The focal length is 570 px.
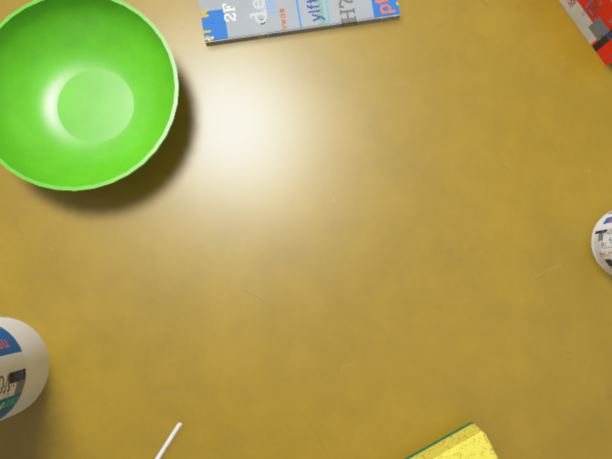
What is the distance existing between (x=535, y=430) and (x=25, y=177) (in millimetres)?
494

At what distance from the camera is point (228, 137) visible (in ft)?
1.775

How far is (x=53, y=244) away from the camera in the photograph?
1.759ft

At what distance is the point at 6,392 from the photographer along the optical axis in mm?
460

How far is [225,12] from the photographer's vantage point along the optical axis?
54.3 cm

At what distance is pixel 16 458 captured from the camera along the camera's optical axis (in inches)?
20.45

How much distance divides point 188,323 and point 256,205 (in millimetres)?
123

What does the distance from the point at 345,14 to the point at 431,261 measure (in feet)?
0.806

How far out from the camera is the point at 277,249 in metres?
0.530

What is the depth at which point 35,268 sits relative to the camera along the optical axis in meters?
0.535

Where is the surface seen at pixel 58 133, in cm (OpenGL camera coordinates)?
(-22.5, 8.8, -54.1)

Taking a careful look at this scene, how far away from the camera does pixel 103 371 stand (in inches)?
20.64

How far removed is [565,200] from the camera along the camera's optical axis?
20.70 inches

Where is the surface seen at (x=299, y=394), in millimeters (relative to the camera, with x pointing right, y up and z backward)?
(-6, -148, -517)

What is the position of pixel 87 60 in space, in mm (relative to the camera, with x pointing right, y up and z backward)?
(-201, 156, -547)
